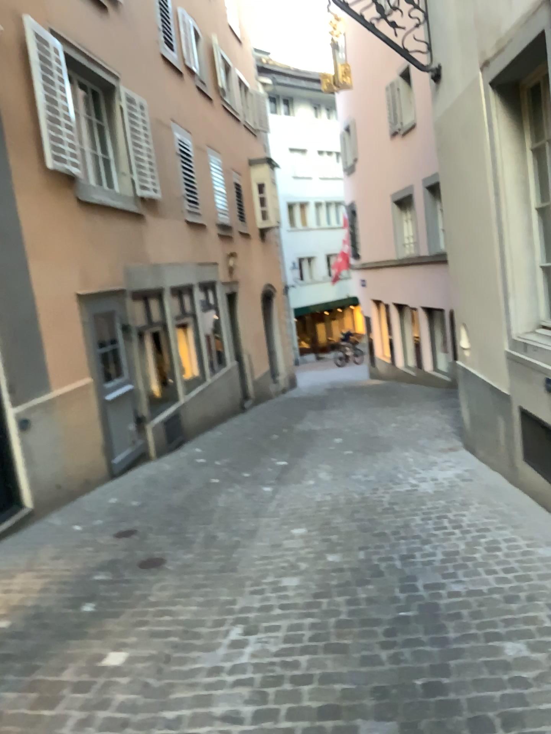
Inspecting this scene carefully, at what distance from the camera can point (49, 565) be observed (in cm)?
401

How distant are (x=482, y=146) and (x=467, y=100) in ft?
1.36

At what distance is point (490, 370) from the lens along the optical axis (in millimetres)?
4727

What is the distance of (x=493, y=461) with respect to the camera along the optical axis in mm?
4938

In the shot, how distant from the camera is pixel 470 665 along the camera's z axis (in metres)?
2.31

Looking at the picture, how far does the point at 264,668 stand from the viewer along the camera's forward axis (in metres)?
2.48

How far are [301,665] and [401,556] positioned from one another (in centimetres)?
122

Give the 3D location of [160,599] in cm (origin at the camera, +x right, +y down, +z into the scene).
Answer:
(-61, 130, 332)

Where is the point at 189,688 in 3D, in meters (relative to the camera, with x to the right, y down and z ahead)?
(-0.33, 1.29, 2.41)

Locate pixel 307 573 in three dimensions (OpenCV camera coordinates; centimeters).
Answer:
(18, 120, 343)

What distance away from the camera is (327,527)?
423 cm

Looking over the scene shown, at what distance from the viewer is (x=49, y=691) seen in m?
2.51

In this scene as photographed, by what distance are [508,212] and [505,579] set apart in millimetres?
2466

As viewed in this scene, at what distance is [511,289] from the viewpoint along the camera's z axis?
14.1ft

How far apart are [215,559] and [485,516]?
1.76 metres

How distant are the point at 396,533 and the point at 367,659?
154cm

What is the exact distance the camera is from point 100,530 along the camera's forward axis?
468cm
